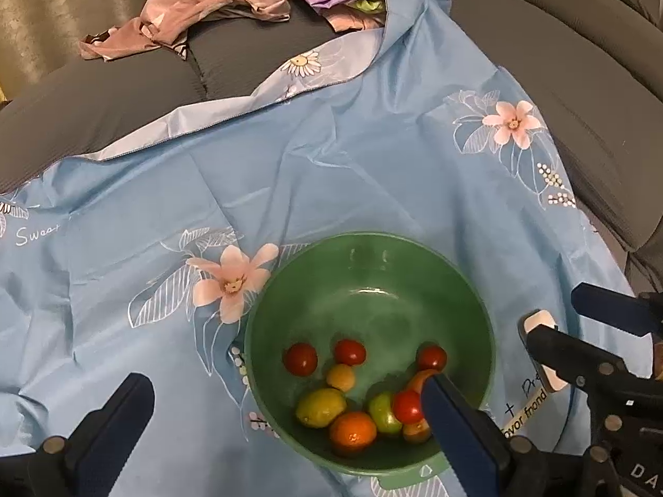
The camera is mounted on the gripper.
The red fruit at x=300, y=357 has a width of 3.1 cm.
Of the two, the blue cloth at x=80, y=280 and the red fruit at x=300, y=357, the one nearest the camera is the red fruit.
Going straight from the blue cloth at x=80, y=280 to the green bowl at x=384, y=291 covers 38.9 cm.
